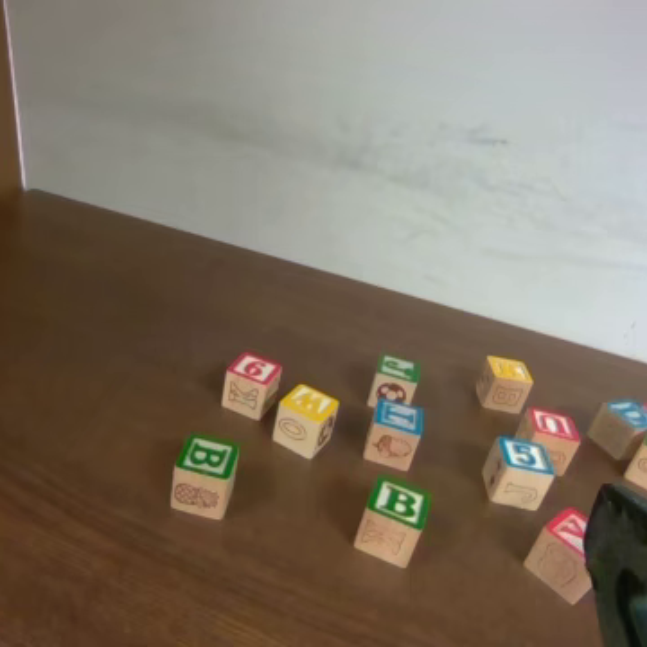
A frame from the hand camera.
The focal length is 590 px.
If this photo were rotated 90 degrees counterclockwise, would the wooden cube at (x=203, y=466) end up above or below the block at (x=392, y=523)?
below
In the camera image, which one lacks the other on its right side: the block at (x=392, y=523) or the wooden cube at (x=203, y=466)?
the block
